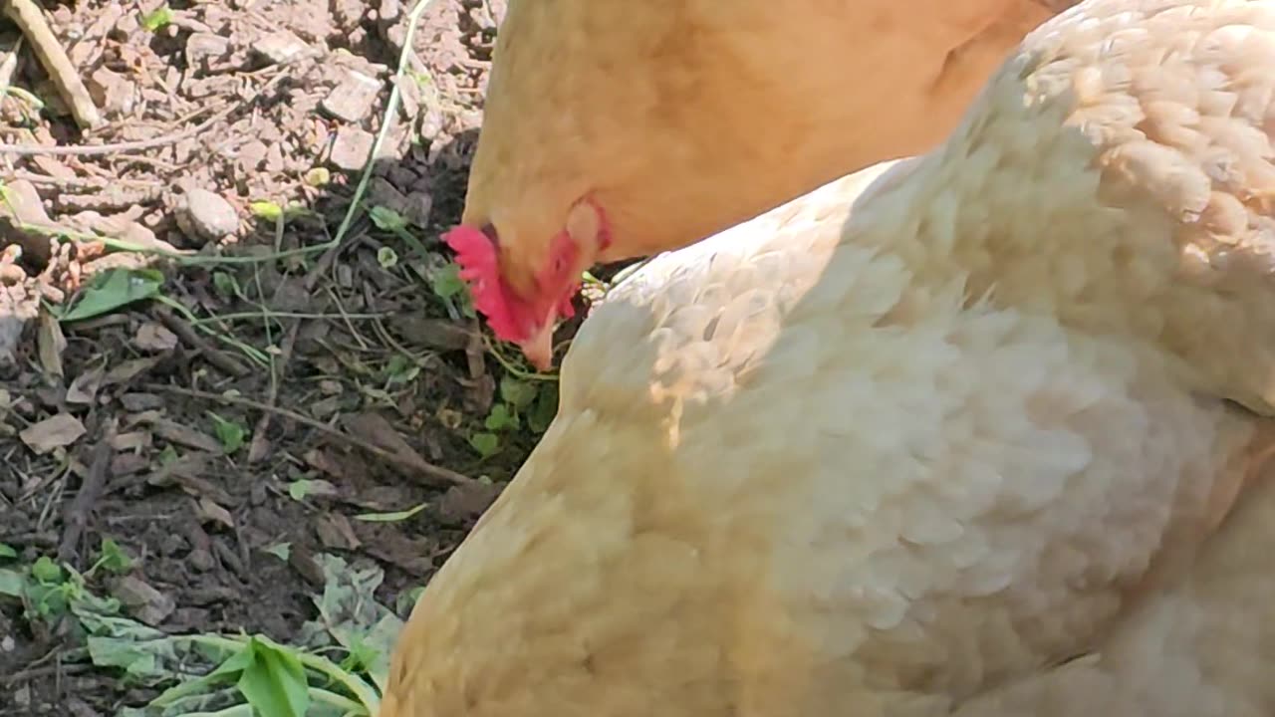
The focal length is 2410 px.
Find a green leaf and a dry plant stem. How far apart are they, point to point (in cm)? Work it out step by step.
Green leaf: at (114, 293), depth: about 109.6 cm
Dry plant stem: at (382, 453), depth: about 107.2 cm
Gap in the image plane: about 14.4 cm
Depth gap = 109.6 - 107.2 = 2.4 cm
Straight-line distance = sqrt(gap in the image plane^2 + depth gap^2) = sqrt(14.4^2 + 2.4^2) = 14.6 cm
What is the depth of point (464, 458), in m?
1.083
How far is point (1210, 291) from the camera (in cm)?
68.1
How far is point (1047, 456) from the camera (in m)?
0.685
